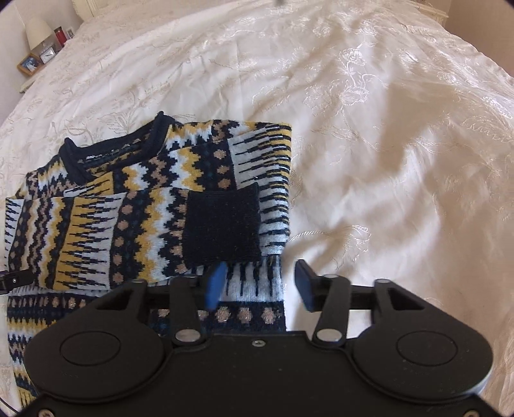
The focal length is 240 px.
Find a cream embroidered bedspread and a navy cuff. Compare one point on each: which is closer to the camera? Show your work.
Cream embroidered bedspread: pixel (385, 127), depth ≈ 24.4 cm
Navy cuff: pixel (221, 225), depth ≈ 19.5 cm
Depths: 19.5 < 24.4
Closer to the camera: navy cuff
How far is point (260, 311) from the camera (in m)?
0.168
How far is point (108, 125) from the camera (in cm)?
29.3
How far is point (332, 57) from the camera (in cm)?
31.4
